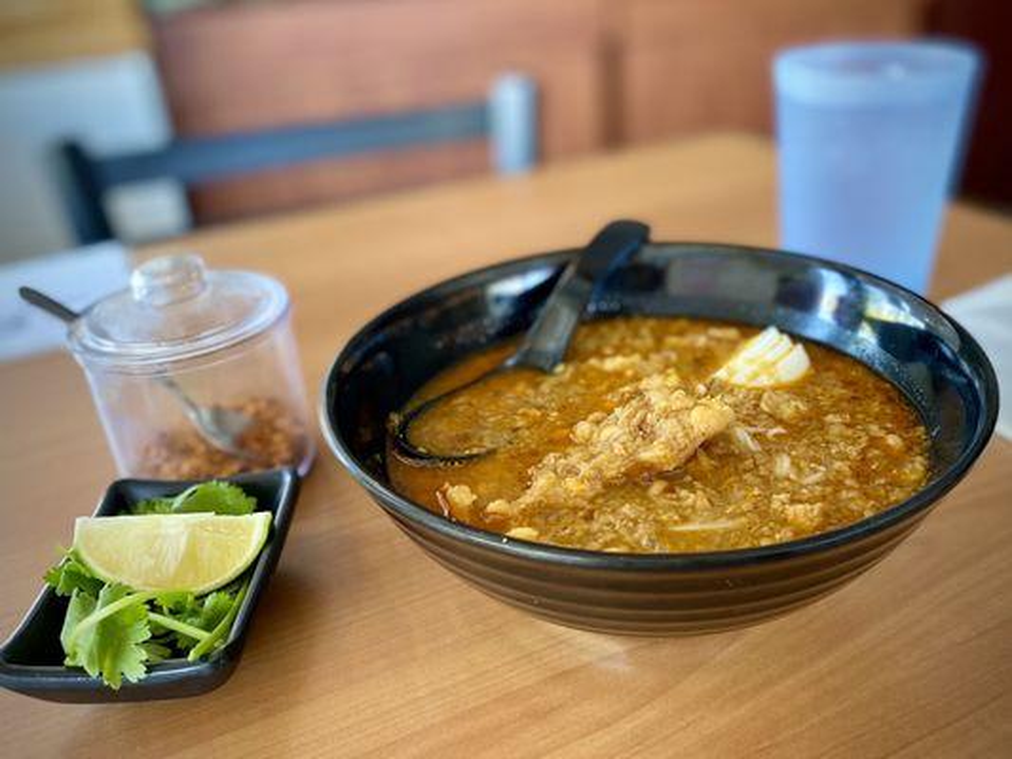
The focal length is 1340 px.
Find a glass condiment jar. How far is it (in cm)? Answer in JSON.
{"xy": [196, 370], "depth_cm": 46.8}
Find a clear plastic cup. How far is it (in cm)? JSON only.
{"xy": [872, 150], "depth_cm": 55.4}
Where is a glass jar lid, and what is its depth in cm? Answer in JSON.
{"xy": [175, 314], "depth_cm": 47.1}
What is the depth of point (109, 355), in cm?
45.9
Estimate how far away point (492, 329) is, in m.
0.489
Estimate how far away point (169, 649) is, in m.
0.392
